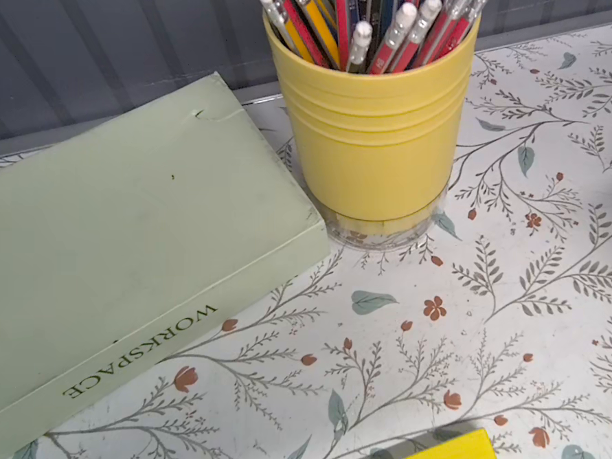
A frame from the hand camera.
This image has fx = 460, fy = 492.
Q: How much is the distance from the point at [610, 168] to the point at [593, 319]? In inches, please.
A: 5.4 inches
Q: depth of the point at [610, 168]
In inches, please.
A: 13.9 inches
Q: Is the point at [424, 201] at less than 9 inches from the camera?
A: No
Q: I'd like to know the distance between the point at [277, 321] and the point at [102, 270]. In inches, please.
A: 4.6 inches
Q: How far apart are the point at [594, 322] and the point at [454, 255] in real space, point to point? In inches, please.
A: 4.2 inches
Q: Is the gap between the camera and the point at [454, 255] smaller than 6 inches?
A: No
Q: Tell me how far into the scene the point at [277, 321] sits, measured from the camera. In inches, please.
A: 13.0 inches
